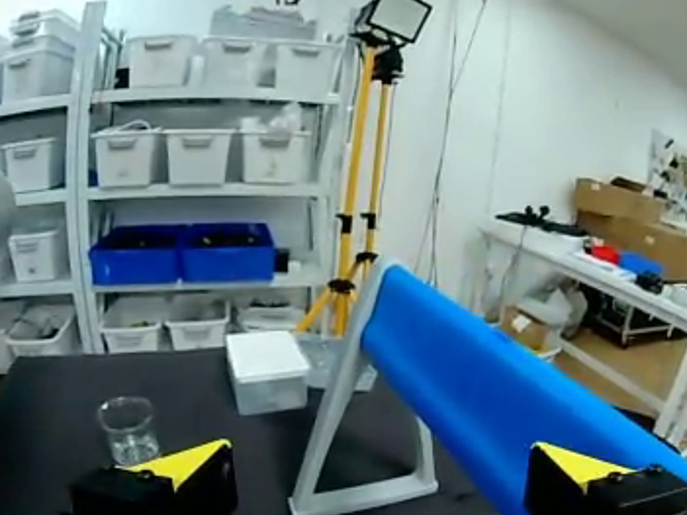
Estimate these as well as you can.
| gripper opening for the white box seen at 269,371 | 4 in |
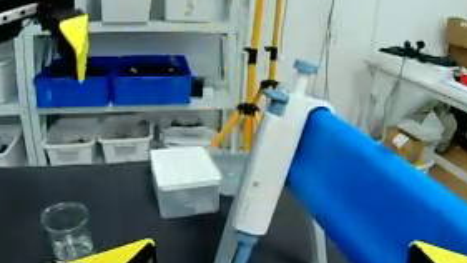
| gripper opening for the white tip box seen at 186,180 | 4 in |
